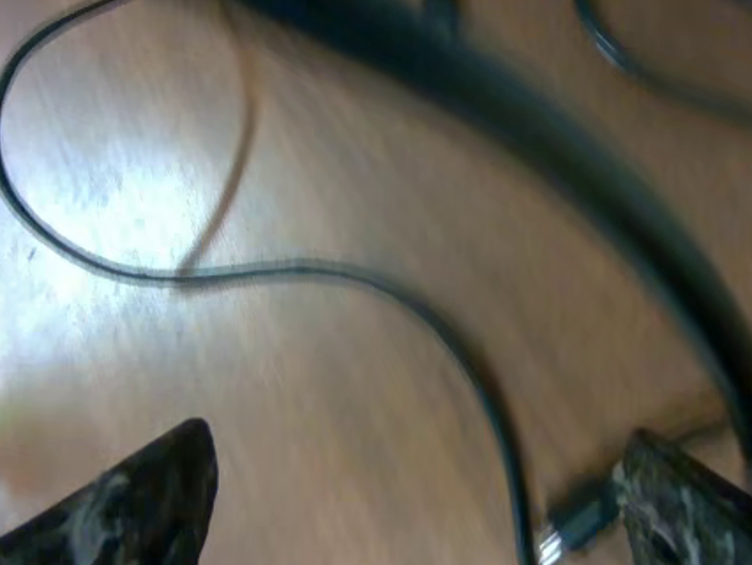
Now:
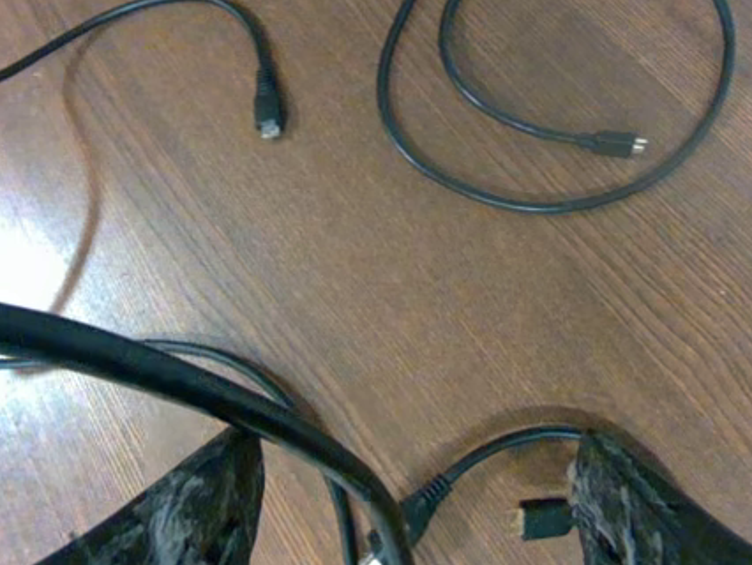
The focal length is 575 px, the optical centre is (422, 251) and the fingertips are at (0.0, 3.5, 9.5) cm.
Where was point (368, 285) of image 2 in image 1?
[554, 217]
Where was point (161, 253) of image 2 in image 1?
[317, 170]
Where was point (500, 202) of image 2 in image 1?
[737, 112]
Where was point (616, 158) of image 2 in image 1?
out of view
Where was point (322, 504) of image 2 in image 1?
[490, 465]
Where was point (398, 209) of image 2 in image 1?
[594, 123]
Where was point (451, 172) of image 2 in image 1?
[665, 73]
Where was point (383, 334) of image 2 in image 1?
[573, 278]
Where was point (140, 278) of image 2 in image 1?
[296, 195]
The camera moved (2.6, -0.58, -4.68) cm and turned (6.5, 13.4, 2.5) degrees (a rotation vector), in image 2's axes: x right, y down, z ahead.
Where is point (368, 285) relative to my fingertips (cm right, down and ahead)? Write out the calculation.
Same point in image 1: (554, 217)
Lens distortion: small
Without the rotation = (554, 217) rotated by (-6.5, -13.4, -2.5) degrees = (417, 280)
Parallax in x = 417 - 368 = 49 px
Pixels from centre = 417 - 422 = -5 px
Depth = (focal length × move right - pixels from centre × move ahead) / parallax = (575 × 2.6 - (-5) × (-4.68)) / 49 = (1495 - 23.4) / 49 = 1471.6 / 49 = 30.0 cm
Right of the camera = (x - centre x) × depth / focal length = (368 - 422) × 30.0 / 575 = -2.8 cm
Down from the camera = (y - centre y) × depth / focal length = (285 - 251) × 30.0 / 575 = 1.8 cm
Offset = (right, down, depth) - fingertips = (-2.8, 1.8, 30.0) - (0.0, 3.5, 9.5) = (-2.8, -1.7, 20.5) cm
Between the fingers? no
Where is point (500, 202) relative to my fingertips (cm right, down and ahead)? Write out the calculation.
Same point in image 1: (737, 112)
Lens distortion: small
Without the rotation = (737, 112) rotated by (-6.5, -13.4, -2.5) degrees = (571, 180)
Parallax in x = 571 - 500 = 71 px
Pixels from centre = 571 - 422 = 149 px
Depth = (focal length × move right - pixels from centre × move ahead) / parallax = (575 × 2.6 - 149 × (-4.68)) / 71 = (1495 - (-697.32)) / 71 = 2192.32 / 71 = 30.9 cm
Right of the camera = (x - centre x) × depth / focal length = (500 - 422) × 30.9 / 575 = 4.2 cm
Down from the camera = (y - centre y) × depth / focal length = (202 - 251) × 30.9 / 575 = -2.6 cm
Offset = (right, down, depth) - fingertips = (4.2, -2.6, 30.9) - (0.0, 3.5, 9.5) = (4.2, -6.1, 21.4) cm
Between the fingers? no
